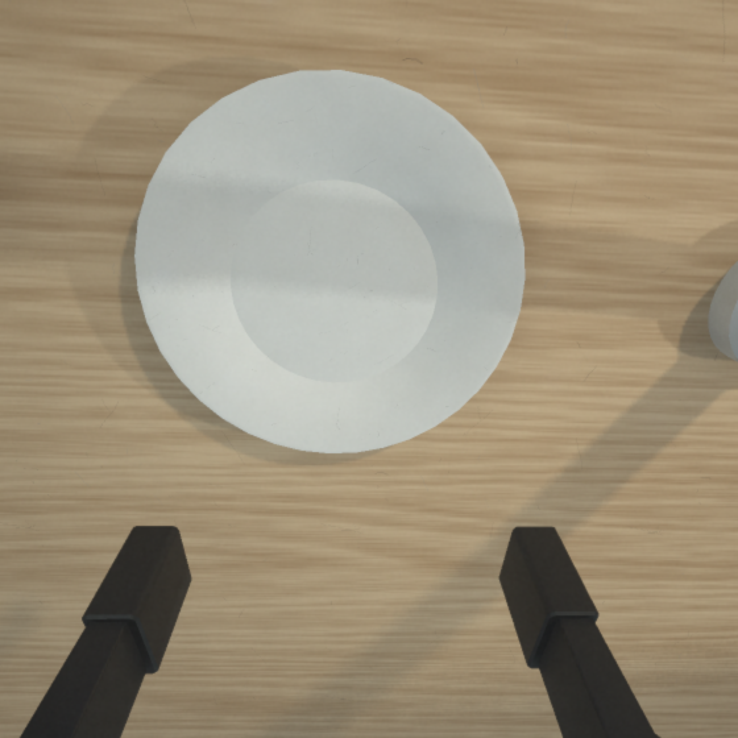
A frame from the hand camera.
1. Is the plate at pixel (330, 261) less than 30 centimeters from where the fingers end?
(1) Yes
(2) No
1
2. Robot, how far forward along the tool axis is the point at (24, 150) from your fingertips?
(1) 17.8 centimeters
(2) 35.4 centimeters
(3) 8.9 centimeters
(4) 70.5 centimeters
1
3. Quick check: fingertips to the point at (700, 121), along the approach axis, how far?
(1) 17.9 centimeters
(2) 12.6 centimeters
1
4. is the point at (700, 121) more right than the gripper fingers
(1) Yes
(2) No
1
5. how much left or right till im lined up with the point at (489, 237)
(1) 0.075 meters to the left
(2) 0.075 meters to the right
2
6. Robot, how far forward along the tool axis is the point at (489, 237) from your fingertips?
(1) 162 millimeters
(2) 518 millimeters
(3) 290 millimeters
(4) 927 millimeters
1
